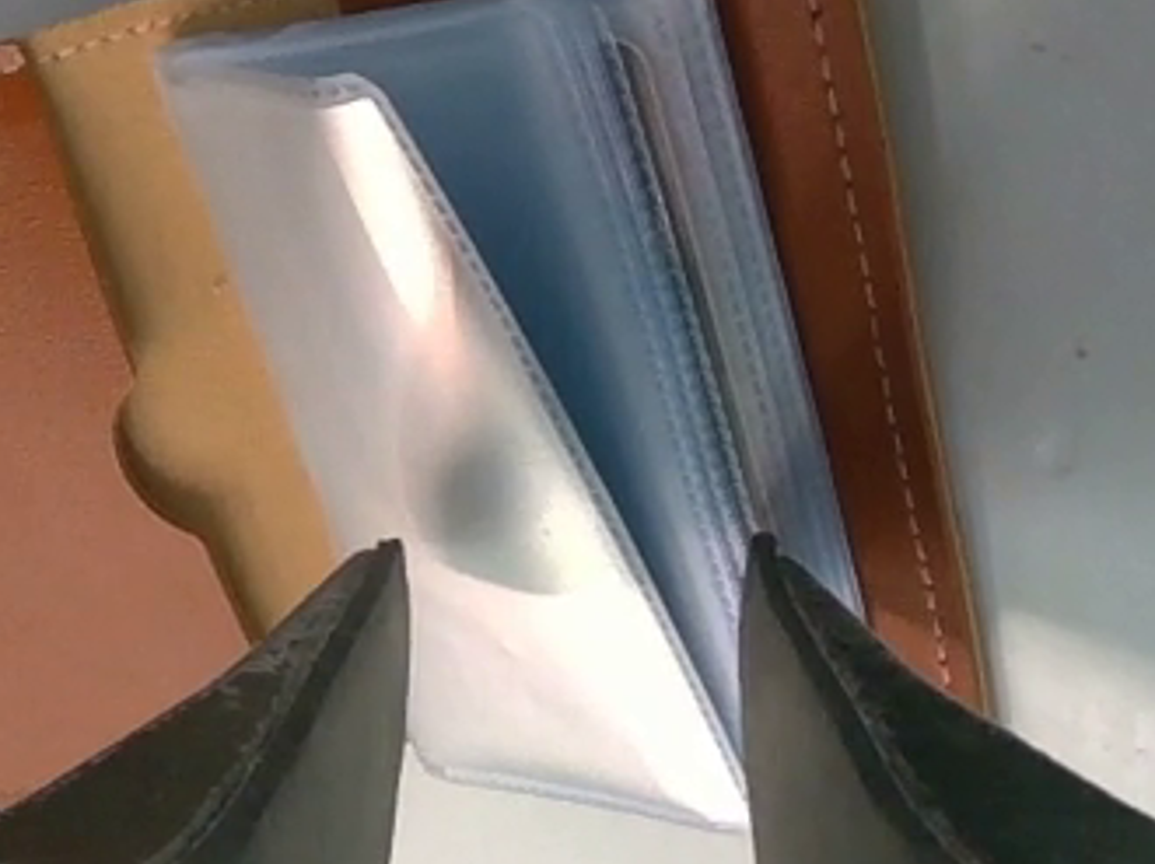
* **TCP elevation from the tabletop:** 2.3 cm
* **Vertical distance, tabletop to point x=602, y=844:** 0.0 cm
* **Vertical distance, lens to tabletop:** 12.0 cm
